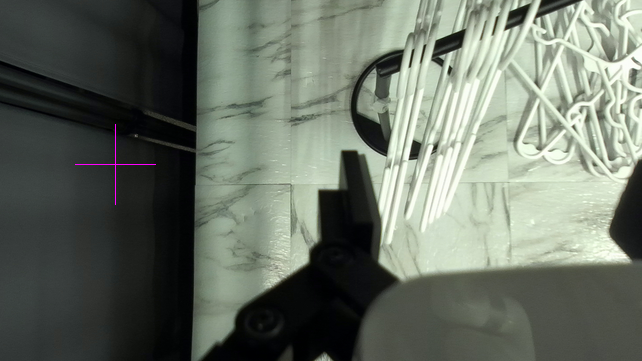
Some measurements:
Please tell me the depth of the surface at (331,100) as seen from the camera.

around 69.1 cm

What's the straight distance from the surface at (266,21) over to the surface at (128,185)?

around 34.5 cm

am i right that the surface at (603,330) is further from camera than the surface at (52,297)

no

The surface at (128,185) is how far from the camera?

around 73.3 cm

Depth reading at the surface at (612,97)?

around 59.4 cm

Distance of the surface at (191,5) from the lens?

around 85.7 cm

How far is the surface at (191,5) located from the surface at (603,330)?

around 90.7 cm

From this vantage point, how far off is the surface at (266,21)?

around 71.8 cm

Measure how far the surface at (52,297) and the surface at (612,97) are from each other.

around 75.6 cm

